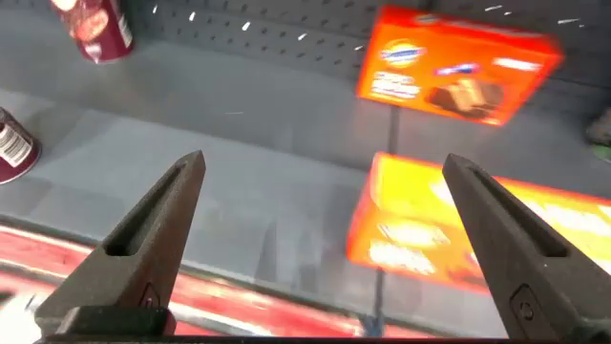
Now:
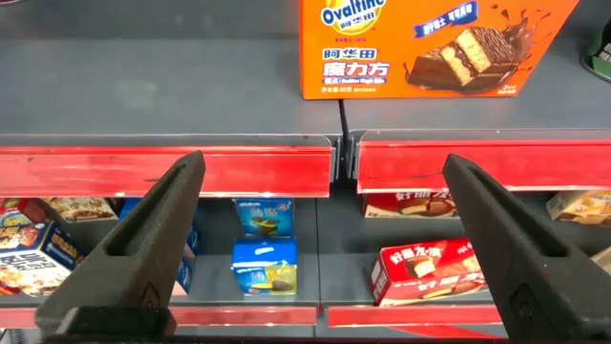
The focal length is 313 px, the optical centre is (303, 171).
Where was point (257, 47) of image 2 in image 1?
[316, 176]
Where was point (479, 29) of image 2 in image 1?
hidden
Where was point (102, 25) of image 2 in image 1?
[184, 113]
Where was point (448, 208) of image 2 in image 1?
hidden
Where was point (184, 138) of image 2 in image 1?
[236, 282]
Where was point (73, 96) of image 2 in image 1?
hidden
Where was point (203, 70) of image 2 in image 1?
[264, 197]
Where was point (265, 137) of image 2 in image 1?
[306, 300]
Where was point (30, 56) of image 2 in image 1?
[120, 143]
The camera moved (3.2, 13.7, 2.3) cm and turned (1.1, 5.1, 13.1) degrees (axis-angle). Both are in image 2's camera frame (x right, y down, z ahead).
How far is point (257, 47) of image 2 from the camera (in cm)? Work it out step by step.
Same point in image 1: (316, 176)
Lens distortion: small
Without the rotation = (316, 176) rotated by (-1.1, -5.1, -13.1) degrees = (290, 182)
Disparity in y = 182 - 47 = 135 px
Pixels from centre = 182 - 171 = 11 px
Depth = (focal length * move down - pixels from centre * move ahead) / disparity = (313 * 13.7 - 11 * 2.3) / 135 = (4288.1 - 25.3) / 135 = 4262.8 / 135 = 31.6 cm
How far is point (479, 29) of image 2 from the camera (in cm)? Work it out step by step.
Same point in image 1: hidden, so can't triangulate
Depth by eye: about 21.2 cm
